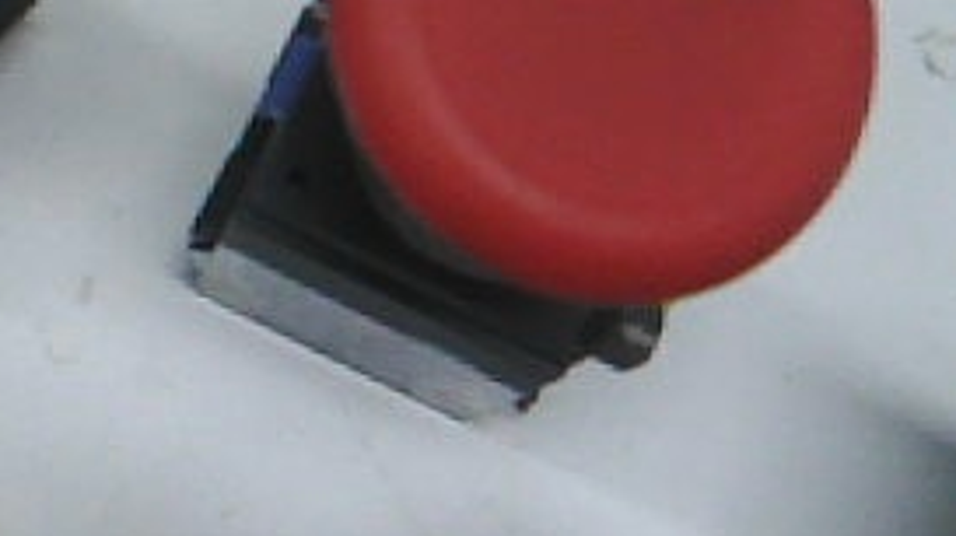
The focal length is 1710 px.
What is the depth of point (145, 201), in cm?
17.9
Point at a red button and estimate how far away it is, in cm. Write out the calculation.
Pixel: (607, 1)
Opposite edges: (334, 24), (873, 24)
Apparent size = 873 - 334 = 539 px
Physical size ~ 3.7 cm
Depth = focal length * physical size / apparent size = 1710 * 3.7 / 539 = 11.7 cm
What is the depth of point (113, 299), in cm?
17.7
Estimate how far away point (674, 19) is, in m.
0.115
